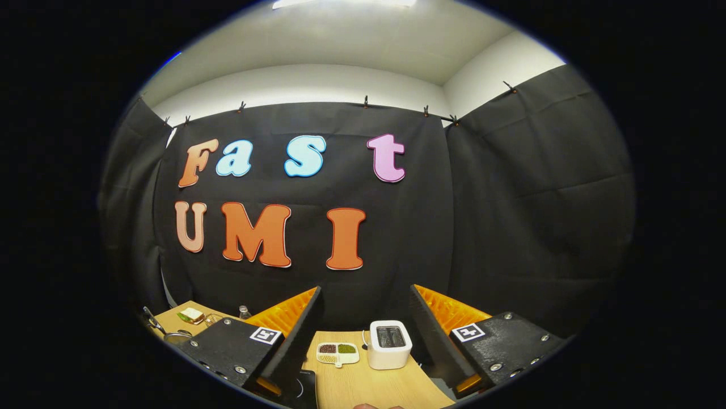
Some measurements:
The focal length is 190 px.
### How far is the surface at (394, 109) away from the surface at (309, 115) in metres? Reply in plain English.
Around 0.438 m, point to point.

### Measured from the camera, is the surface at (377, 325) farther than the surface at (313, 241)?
no

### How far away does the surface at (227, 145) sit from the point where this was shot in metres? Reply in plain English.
Looks like 0.646 m.

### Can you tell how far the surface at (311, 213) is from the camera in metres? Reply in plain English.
That's 0.651 m.

